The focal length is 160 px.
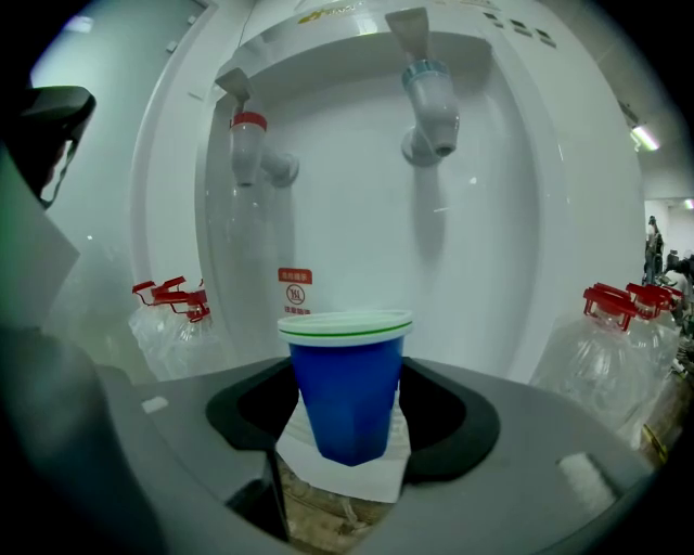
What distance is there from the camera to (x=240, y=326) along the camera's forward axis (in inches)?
5.91

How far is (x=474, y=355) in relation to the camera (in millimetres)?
109

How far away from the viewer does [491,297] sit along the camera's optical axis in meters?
0.096

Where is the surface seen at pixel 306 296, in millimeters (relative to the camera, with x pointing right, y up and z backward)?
(-36, -18, -138)

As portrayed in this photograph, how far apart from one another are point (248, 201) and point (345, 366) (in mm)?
152

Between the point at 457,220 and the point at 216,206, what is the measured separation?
0.627 ft

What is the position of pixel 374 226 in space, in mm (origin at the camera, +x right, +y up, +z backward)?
(19, 34, -109)

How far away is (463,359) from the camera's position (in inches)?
4.42

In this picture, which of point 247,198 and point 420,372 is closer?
point 420,372

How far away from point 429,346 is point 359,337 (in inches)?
3.47

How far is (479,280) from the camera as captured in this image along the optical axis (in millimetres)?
97

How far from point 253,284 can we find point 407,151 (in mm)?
172

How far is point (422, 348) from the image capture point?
0.393 feet

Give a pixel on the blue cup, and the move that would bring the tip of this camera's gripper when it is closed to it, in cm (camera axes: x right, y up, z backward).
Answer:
[349,389], offset (0.8, 0.0, 3.9)

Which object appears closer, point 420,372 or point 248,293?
point 420,372

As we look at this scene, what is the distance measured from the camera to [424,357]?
0.121 metres

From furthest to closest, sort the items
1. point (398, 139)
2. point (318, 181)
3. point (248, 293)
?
point (248, 293)
point (318, 181)
point (398, 139)

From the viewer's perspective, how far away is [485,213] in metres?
0.086
